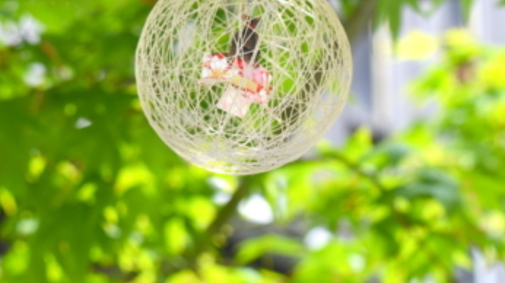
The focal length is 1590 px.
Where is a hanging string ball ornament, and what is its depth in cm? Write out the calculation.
Pixel: (243, 67)
Opposite edges: (139, 89), (349, 45)
Size in the image = √((349 − 139)² + (89 − 45)²) = 215 px
True size ≈ 10.0 cm
Depth = focal length × true size ÷ size in the image = 1590 × 10.0 ÷ 215 = 74.0 cm
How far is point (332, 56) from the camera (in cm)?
74.9
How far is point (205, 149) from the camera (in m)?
0.740
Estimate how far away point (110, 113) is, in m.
0.940
